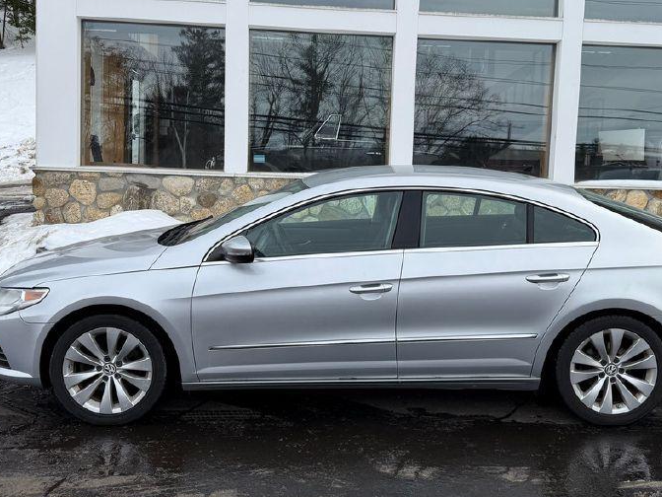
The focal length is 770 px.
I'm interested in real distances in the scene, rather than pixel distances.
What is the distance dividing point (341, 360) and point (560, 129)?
25.2ft

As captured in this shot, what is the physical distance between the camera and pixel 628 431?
4.67 meters

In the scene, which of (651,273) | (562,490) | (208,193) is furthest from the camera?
(208,193)

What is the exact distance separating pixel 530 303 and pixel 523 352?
0.30 meters

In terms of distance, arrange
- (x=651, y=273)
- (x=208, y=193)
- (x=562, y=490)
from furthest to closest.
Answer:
(x=208, y=193), (x=651, y=273), (x=562, y=490)

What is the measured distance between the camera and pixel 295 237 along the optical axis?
15.8ft

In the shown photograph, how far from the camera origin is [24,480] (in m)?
3.97

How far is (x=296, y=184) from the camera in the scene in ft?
17.2

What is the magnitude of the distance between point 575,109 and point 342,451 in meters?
8.25

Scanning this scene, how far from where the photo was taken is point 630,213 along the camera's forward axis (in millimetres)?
4959

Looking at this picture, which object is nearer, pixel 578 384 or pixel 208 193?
pixel 578 384

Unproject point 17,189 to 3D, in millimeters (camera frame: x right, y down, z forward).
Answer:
(-7012, -1319, 17443)

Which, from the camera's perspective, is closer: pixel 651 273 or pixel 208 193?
pixel 651 273

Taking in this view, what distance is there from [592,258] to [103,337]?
2.97 meters

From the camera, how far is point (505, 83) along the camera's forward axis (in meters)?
11.3

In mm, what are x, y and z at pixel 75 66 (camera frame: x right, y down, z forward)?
(-3548, -2528, 10751)

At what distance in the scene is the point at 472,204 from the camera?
480cm

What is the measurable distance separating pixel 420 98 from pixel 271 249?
278 inches

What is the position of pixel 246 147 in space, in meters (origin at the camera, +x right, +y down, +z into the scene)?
(-1.20, -1.45, 11.07)

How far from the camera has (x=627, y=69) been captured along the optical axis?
11321mm

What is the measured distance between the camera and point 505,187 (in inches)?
190

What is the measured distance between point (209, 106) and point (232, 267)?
6.89 m

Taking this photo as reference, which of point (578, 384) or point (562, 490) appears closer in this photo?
point (562, 490)
